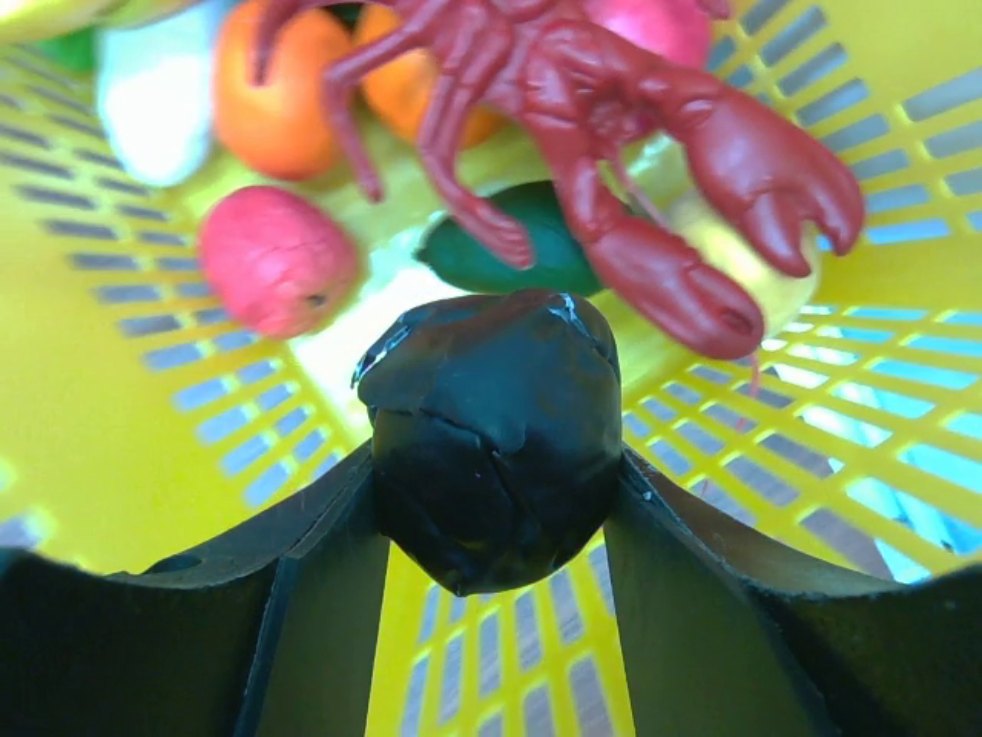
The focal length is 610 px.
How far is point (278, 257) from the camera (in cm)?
26.2
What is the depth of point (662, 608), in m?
0.09
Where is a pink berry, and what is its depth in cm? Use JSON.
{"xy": [276, 255], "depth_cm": 26.2}
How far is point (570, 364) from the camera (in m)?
0.11
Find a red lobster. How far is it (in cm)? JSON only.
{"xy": [614, 138], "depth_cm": 23.2}
